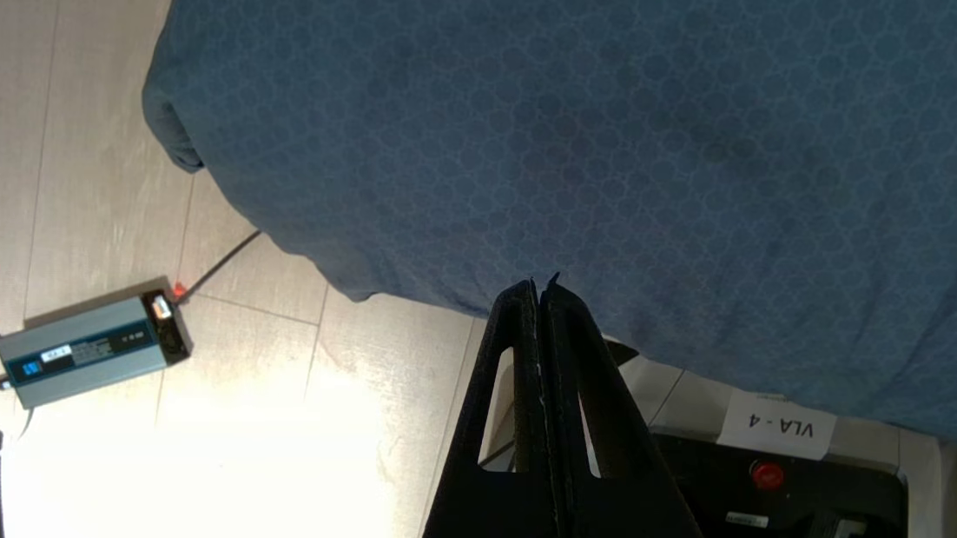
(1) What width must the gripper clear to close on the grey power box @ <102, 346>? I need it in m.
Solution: It measures about 0.099 meters.
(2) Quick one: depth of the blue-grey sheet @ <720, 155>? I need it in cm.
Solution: About 16.8 centimeters from the camera.
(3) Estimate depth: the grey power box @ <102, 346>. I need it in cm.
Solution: Roughly 72.6 centimeters from the viewpoint.
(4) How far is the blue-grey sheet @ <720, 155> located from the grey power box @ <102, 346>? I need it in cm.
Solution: Just about 79.9 centimeters.
